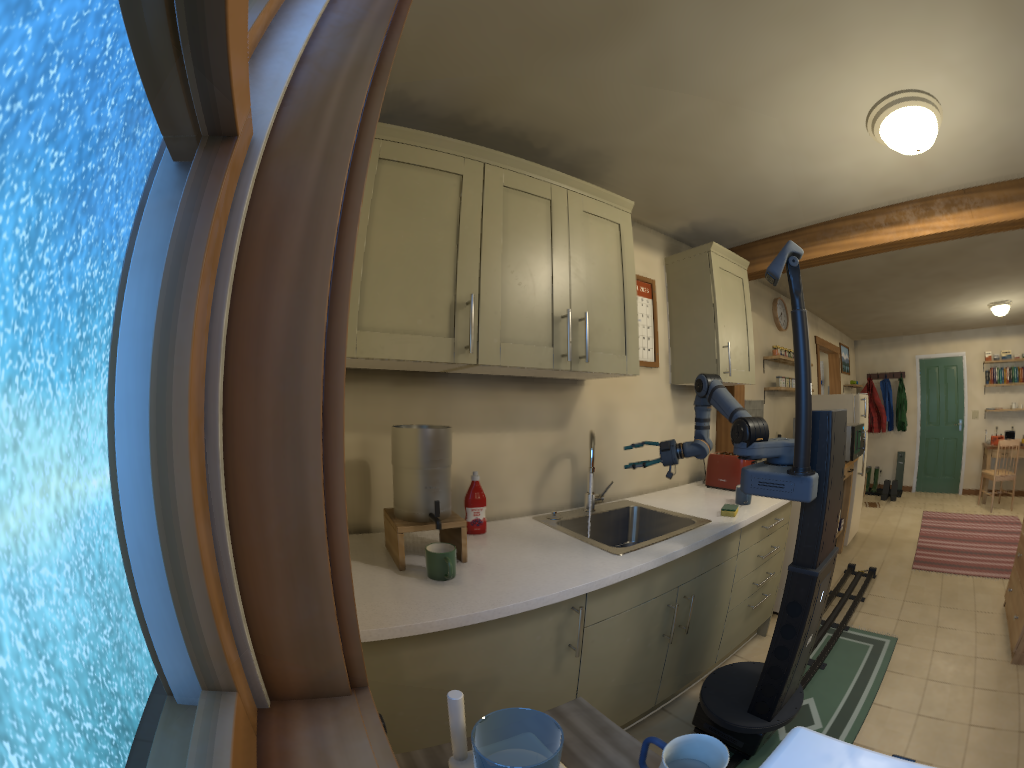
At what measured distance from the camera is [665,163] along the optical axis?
1370 mm

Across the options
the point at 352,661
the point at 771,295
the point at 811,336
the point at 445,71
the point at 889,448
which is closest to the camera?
the point at 352,661

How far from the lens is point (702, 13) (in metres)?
0.602

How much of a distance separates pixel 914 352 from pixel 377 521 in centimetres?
697.7

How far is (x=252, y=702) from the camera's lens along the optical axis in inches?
8.28

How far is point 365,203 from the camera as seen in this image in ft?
3.164

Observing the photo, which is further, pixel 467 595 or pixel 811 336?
pixel 811 336

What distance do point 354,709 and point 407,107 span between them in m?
1.509

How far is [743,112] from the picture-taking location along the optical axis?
3.146 ft

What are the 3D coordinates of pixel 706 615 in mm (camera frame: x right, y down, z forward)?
(782, 930, 1252)

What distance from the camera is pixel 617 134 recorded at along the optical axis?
122.0cm

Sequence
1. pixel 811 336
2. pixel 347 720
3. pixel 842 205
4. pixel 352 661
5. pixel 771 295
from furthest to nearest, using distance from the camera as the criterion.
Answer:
pixel 811 336, pixel 771 295, pixel 842 205, pixel 352 661, pixel 347 720

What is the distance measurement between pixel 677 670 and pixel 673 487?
1040 millimetres

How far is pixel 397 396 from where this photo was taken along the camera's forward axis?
4.342ft

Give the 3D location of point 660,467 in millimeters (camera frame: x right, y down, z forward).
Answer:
(792, 445, 1960)

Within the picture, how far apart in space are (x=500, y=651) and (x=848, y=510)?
3460 mm

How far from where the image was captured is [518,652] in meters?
0.842

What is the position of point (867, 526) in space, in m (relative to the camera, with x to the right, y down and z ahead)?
(3.897, 1.562, 2.842)

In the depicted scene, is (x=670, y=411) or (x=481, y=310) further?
(x=670, y=411)

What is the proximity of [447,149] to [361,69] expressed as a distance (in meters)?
0.881

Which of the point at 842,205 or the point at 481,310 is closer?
the point at 481,310

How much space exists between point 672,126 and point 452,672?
1.812m

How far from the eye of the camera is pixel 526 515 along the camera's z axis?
155.3 cm
